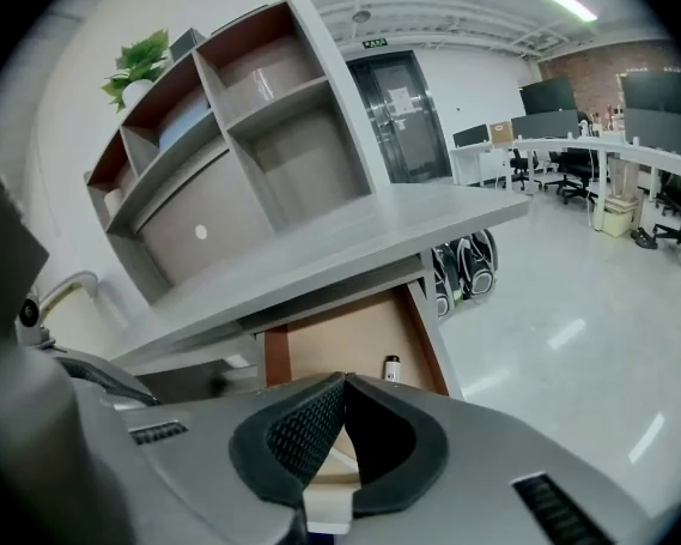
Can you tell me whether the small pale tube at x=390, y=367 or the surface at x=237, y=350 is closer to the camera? the small pale tube at x=390, y=367
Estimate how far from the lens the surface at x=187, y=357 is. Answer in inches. approx. 8.4 in
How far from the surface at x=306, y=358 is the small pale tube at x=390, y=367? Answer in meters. approx. 0.109 m
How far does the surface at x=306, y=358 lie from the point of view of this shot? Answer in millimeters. approx. 221 mm
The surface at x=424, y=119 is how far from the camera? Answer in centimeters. approx. 230.3 cm
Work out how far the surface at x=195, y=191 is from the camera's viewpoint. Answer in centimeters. approx. 47.6 cm
